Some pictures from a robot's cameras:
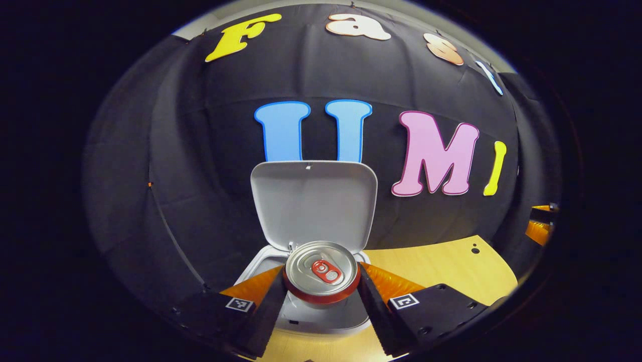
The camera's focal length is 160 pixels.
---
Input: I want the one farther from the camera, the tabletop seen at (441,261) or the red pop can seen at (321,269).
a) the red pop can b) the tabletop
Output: b)
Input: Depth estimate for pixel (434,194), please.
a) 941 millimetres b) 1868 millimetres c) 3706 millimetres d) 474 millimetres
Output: d)
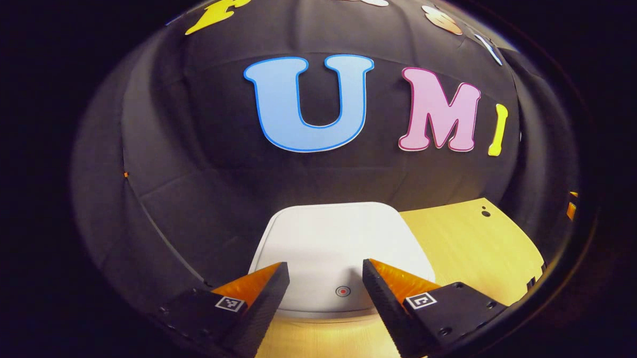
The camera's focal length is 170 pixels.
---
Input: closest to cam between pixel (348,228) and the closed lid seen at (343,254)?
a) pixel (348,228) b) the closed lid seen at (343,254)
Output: b)
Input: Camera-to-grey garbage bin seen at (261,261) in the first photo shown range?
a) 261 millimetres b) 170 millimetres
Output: a)
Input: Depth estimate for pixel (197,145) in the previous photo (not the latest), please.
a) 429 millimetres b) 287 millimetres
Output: a)
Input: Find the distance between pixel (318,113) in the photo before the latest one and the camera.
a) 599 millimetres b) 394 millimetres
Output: b)
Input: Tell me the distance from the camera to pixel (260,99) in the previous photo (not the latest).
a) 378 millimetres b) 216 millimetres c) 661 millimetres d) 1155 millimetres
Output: a)
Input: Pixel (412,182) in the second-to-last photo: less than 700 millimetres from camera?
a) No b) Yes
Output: b)
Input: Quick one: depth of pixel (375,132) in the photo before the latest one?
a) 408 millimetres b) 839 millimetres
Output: a)
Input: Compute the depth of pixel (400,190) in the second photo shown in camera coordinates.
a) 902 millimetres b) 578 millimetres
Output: b)
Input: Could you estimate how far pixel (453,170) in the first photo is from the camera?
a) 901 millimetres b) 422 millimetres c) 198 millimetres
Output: b)
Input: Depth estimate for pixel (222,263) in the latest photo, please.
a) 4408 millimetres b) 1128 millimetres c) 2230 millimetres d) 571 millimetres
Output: d)
